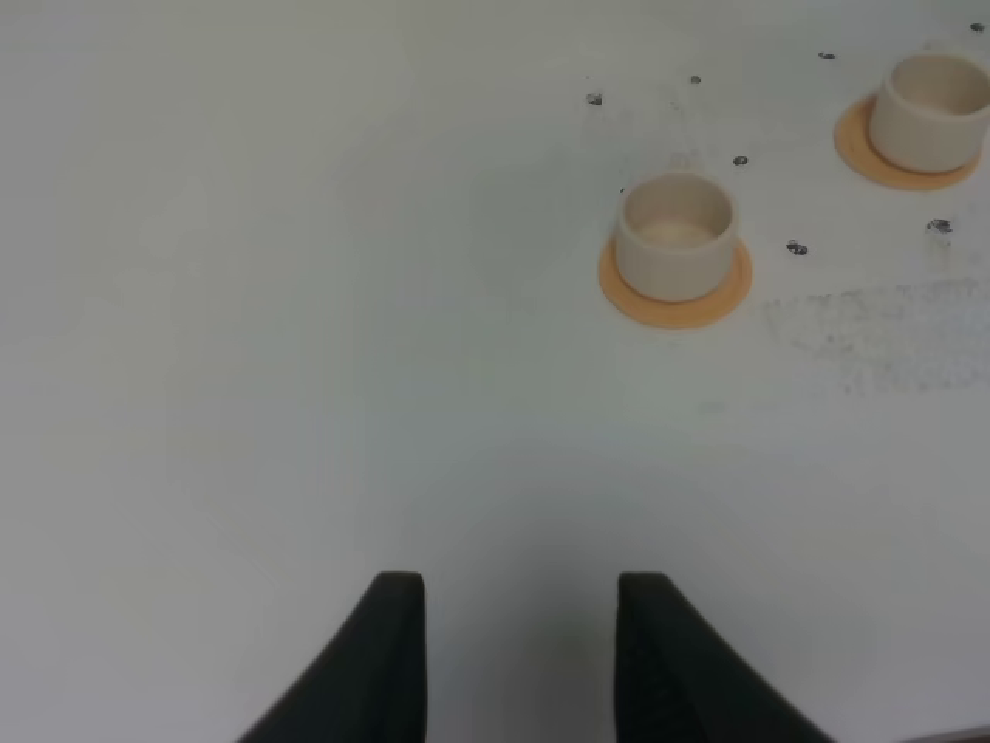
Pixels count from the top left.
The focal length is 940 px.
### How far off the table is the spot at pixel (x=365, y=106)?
0.0 centimetres

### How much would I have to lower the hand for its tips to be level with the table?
21.8 centimetres

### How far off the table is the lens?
33.5 centimetres

